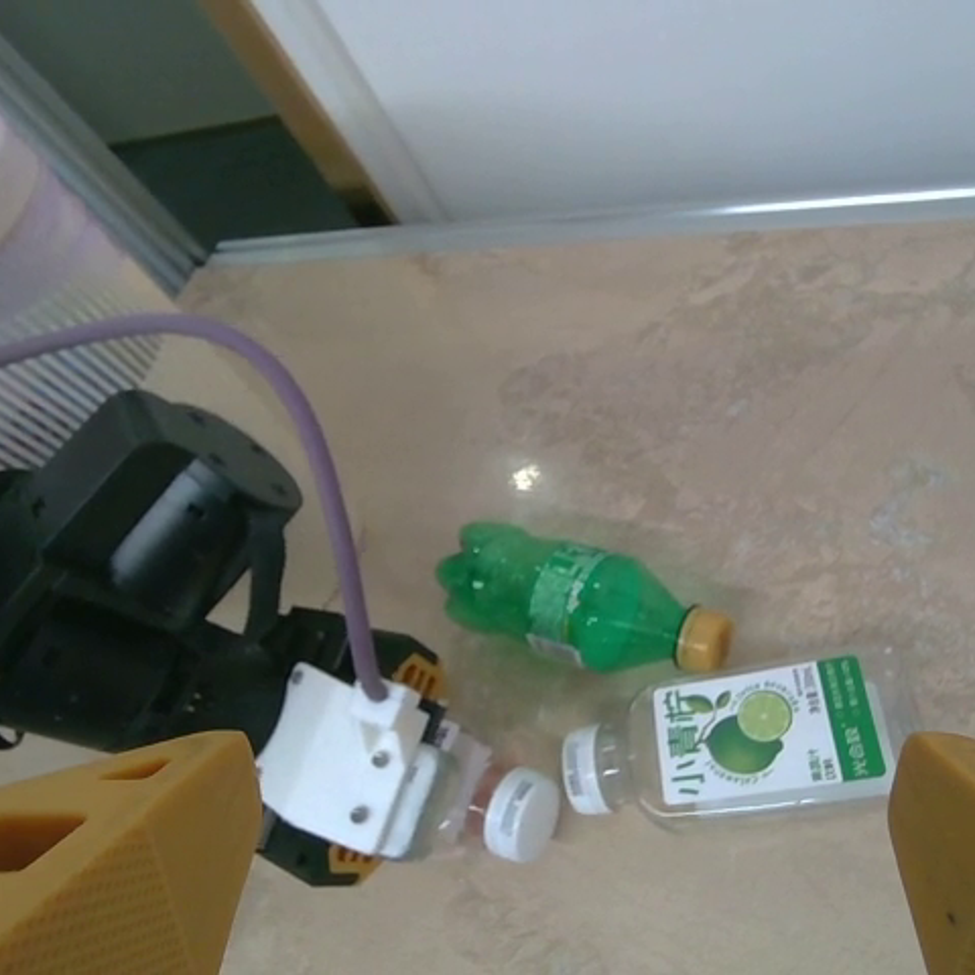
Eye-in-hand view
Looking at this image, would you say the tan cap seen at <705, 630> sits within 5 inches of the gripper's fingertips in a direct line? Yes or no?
No.
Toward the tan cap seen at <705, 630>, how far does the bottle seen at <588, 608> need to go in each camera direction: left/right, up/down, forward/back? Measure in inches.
Right 2.2 inches, then down 0.3 inches, then back 0.5 inches.
